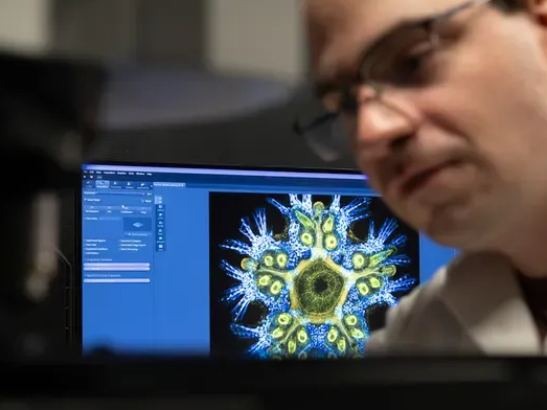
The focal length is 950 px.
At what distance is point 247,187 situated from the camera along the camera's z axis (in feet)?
3.85

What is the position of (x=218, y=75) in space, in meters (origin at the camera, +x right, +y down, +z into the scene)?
(-0.03, -0.06, 0.44)

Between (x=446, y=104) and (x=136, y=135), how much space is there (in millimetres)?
235

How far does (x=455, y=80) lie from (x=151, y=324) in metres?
0.56

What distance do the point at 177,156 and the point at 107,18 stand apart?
0.74m

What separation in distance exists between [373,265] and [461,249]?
29 cm

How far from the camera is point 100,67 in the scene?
0.41 meters

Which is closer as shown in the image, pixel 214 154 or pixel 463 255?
pixel 463 255

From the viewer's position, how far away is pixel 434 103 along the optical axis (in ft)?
2.33

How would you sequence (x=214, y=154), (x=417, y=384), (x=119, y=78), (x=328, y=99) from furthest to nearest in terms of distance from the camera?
(x=214, y=154)
(x=328, y=99)
(x=119, y=78)
(x=417, y=384)

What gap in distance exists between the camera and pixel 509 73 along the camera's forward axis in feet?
2.44

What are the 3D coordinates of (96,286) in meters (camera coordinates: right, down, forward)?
(-0.20, 0.09, 1.10)

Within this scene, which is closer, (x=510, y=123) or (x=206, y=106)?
(x=206, y=106)

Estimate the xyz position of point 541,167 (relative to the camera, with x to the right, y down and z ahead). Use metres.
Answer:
(0.21, -0.03, 0.75)

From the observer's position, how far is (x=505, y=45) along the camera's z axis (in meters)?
0.75

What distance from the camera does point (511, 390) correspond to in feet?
1.15

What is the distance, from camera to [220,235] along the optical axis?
1.17 m

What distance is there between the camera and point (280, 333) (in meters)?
1.10

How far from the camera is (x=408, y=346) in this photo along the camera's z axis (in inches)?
35.1

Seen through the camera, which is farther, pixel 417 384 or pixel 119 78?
pixel 119 78

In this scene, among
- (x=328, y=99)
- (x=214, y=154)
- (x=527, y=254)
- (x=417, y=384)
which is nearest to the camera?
(x=417, y=384)

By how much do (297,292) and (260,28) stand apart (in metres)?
0.67

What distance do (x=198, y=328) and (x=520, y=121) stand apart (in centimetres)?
55
